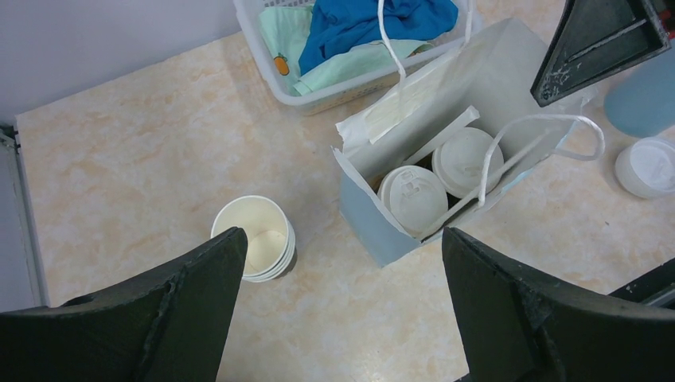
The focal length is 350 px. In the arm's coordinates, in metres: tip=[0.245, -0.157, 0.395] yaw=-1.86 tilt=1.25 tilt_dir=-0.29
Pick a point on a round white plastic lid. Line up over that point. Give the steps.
Round white plastic lid: pixel (418, 198)
Going straight down, the gripper lands at: (347, 301)
Error right in the picture ≈ 0.085 m
Error up in the picture ≈ 0.107 m
Picture right, in the arm's axes = (cos(yaw), sin(yaw)) = (cos(-1.86), sin(-1.86)) = (-0.285, -0.958)
Picture up, in the arm's axes = (-sin(yaw), cos(yaw)) = (0.958, -0.285)
Move = error right × picture right + error up × picture up = 0.085 × (-0.285, -0.958) + 0.107 × (0.958, -0.285) = (0.078, -0.112) m
Goal = tip + move = (0.245, -0.157) + (0.078, -0.112) = (0.323, -0.269) m
Distance to move = √(0.078² + (-0.112)²) = 0.136 m
Lined up before the move (within 0.02 m)? 0.136 ≥ 0.02, so no
